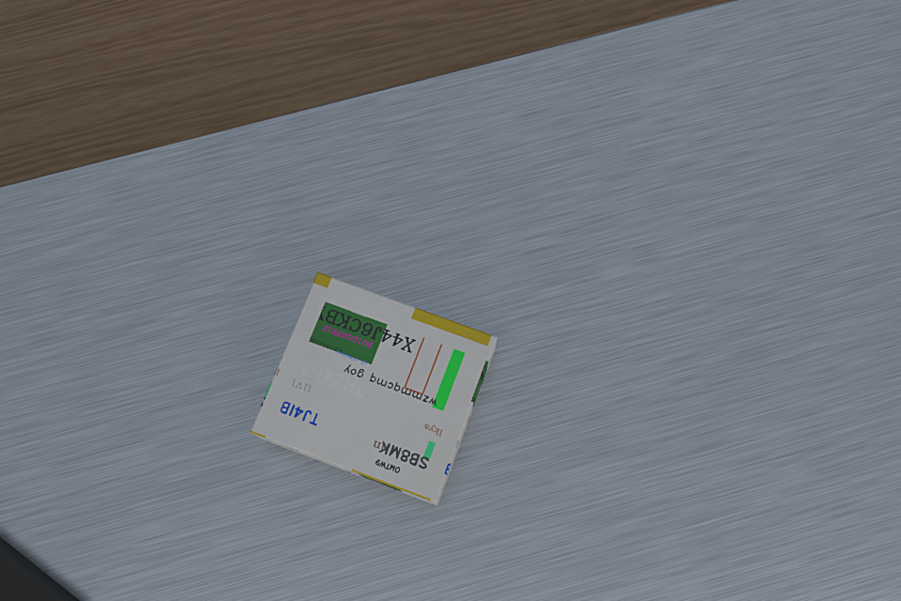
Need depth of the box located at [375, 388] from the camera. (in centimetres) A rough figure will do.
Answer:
around 42 cm
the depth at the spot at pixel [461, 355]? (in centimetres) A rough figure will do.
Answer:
around 42 cm
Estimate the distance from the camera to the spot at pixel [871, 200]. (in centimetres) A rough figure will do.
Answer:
around 46 cm
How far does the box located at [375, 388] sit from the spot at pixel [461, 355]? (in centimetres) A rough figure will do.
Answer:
around 4 cm
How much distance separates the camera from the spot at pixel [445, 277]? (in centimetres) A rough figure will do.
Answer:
around 46 cm
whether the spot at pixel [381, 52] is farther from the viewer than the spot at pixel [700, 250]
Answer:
yes
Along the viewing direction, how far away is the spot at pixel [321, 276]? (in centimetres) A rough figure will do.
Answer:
around 43 cm
